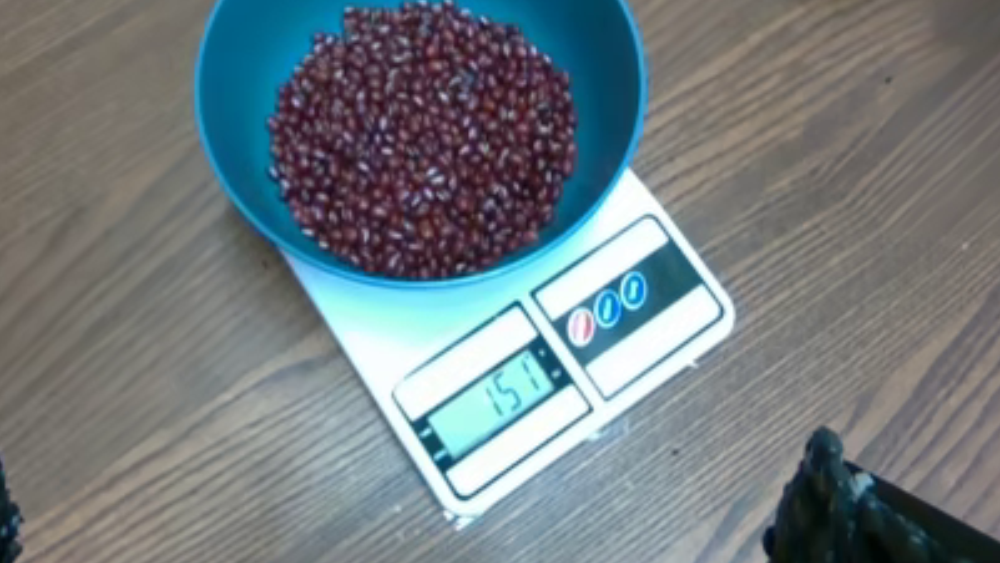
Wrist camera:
sideways move to the white scale near x=507, y=362 = 43mm to the right
the white scale near x=507, y=362 along-axis offset from fingertips = 209mm
